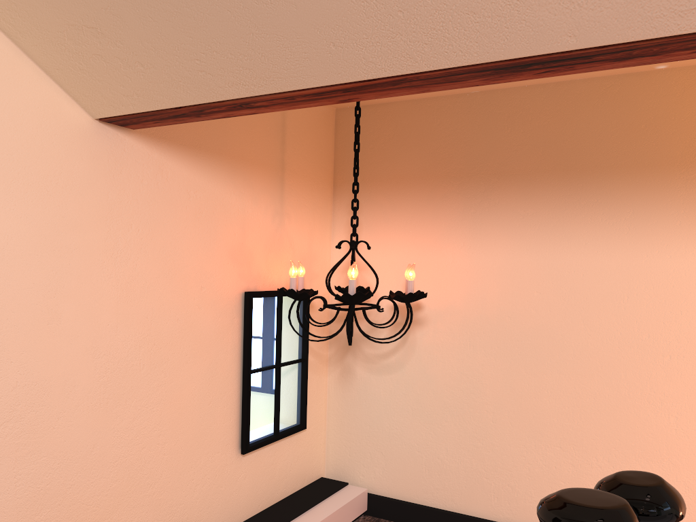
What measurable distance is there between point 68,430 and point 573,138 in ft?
6.75

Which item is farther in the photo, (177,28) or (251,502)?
(251,502)

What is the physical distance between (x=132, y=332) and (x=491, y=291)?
144cm

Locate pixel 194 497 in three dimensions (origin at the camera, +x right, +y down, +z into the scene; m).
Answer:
(-0.55, 0.76, 2.15)

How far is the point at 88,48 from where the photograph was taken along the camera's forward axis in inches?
57.1

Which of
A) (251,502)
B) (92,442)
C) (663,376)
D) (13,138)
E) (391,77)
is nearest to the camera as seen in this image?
(391,77)

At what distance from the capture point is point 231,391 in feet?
7.52

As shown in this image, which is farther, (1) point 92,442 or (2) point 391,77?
(1) point 92,442

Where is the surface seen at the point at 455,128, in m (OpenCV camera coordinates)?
(0.47, -0.68, 2.60)

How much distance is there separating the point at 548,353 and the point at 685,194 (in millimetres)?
774

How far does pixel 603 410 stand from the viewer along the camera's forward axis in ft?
7.65

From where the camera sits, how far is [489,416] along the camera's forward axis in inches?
100

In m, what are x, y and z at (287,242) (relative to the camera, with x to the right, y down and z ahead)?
(-0.26, -0.18, 2.57)

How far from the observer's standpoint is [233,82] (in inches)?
55.9

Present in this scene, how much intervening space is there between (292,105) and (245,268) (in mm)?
942

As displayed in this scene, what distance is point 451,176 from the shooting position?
2.61m

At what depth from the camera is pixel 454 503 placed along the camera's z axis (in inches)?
105

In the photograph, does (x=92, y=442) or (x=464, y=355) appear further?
(x=464, y=355)

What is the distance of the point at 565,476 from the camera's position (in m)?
2.42

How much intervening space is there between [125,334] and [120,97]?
0.70 metres

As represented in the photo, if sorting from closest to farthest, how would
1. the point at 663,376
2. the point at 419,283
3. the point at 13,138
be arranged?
the point at 13,138
the point at 663,376
the point at 419,283

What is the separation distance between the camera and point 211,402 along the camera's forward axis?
220 cm

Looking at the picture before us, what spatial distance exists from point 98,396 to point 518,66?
1429 mm
